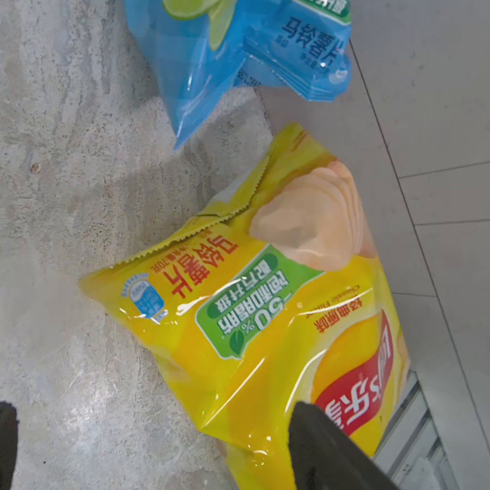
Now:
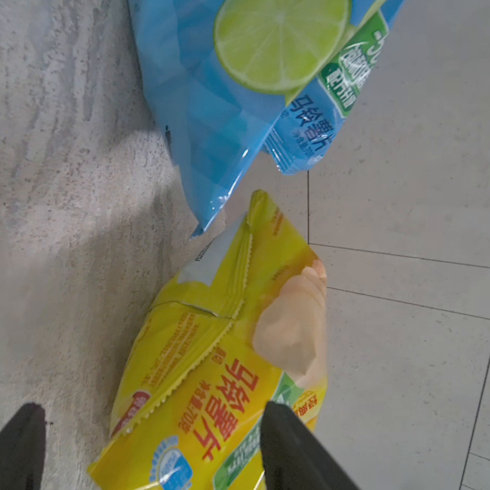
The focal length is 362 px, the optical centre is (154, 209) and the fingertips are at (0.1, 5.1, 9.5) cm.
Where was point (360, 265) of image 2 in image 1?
[465, 185]
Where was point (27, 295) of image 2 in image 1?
[73, 213]
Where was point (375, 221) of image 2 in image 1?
[462, 127]
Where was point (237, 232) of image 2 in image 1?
[260, 159]
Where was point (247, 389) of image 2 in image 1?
[224, 252]
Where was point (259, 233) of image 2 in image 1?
[278, 153]
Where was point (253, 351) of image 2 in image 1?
[247, 234]
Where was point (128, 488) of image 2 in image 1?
[104, 296]
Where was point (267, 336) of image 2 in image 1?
[263, 223]
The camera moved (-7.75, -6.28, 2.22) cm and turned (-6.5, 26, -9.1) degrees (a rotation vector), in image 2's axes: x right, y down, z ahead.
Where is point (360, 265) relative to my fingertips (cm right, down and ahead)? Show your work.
Match in image 1: (465, 185)
Lens distortion: small
Corrected for the turn = (465, 185) rotated by (6.5, -26, 9.1) degrees = (253, 181)
Shift in x = 253 − 360 = -107 px
Pixels from centre = 253 − 154 = 99 px
Depth = (focal length × move right − pixels from centre × move ahead) ÷ shift = (362 × (-7.75) − 99 × 2.22) ÷ (-107) = (-2805.5 − 219.78) ÷ (-107) = -3025.28 ÷ (-107) = 28.3 cm
Right of the camera ≈ 16.1 cm
Down from the camera ≈ 4.1 cm
Offset = (right, down, depth) − fingertips = (16.1, 4.1, 28.3) − (0.1, 5.1, 9.5) = (16.0, -1.0, 18.8) cm
Between the fingers? no
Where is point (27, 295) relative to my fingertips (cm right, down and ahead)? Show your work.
Match in image 1: (73, 213)
Lens distortion: small
Corrected for the turn = (73, 213) rotated by (6.5, -26, 9.1) degrees = (-132, 135)
Shift in y = 135 − 295 = -160 px
Pixels from centre = 135 − 209 = -74 px
Depth = (focal length × move down − pixels from centre × move ahead) ÷ shift = (362 × (-6.28) − (-74) × 2.22) ÷ (-160) = (-2273.36 − (-164.28)) ÷ (-160) = -2109.08 ÷ (-160) = 13.2 cm
Right of the camera ≈ -4.6 cm
Down from the camera ≈ 2.9 cm
Offset = (right, down, depth) − fingertips = (-4.6, 2.9, 13.2) − (0.1, 5.1, 9.5) = (-4.7, -2.2, 3.7) cm
Between the fingers? no
